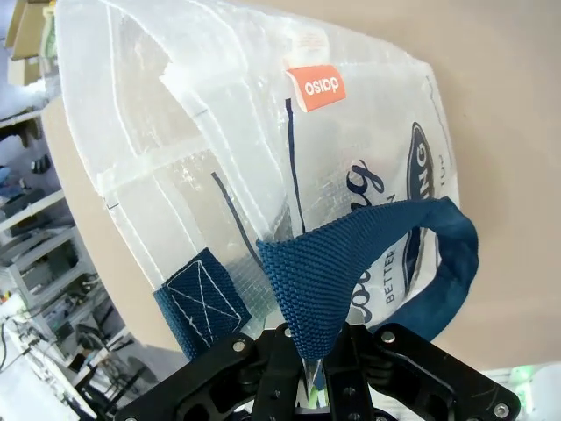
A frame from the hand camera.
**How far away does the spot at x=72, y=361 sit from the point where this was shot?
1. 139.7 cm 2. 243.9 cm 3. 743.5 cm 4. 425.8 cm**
1. 139.7 cm

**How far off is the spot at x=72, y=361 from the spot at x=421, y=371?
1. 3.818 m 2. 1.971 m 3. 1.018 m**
2. 1.971 m

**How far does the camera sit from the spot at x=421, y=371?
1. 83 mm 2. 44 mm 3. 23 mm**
1. 83 mm

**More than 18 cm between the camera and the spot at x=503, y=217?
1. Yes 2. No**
1. Yes

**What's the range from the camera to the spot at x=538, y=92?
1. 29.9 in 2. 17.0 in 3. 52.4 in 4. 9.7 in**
4. 9.7 in

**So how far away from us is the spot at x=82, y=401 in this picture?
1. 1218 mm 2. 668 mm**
1. 1218 mm

